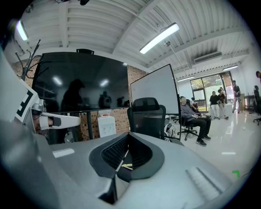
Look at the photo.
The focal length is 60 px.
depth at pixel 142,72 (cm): 218.0
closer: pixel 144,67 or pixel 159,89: pixel 159,89
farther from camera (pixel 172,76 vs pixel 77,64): pixel 172,76
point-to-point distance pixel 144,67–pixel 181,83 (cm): 290.9
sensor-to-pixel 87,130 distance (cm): 107.3
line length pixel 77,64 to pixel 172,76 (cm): 128.7
